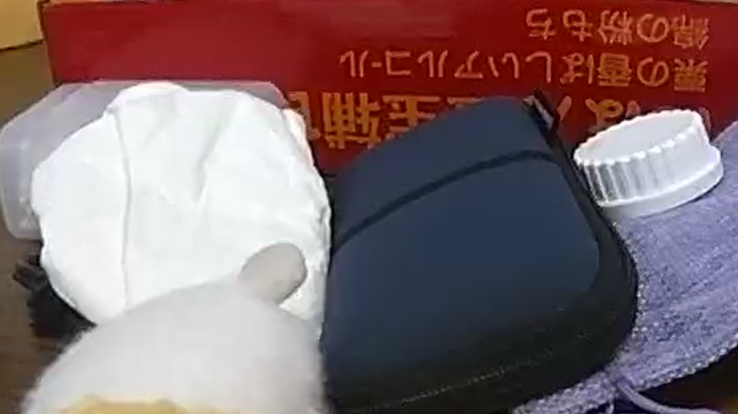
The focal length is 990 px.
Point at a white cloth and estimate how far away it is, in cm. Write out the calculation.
Location: (166, 193)
Opposite edges: (30, 200), (328, 205)
Size in pixels = √((328 − 30)² + (205 − 200)²) = 298 px
True size ≈ 7.9 cm
Distance = focal length × true size / size in pixels = 990 × 7.9 / 298 = 26.2 cm
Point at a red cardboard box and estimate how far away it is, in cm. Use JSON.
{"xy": [380, 19], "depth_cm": 30.9}
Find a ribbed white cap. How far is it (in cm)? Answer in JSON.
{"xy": [653, 163], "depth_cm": 23.9}
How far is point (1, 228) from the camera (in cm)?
34.9
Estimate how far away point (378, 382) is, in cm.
19.8
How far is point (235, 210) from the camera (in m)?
0.26
